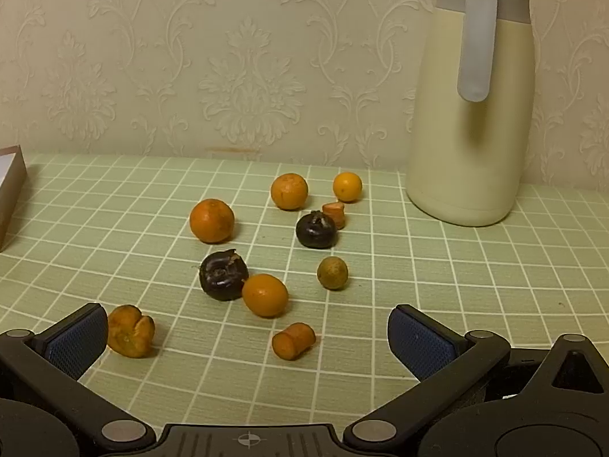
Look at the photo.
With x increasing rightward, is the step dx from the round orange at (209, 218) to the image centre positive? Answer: yes
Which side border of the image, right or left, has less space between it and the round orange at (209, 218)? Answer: left
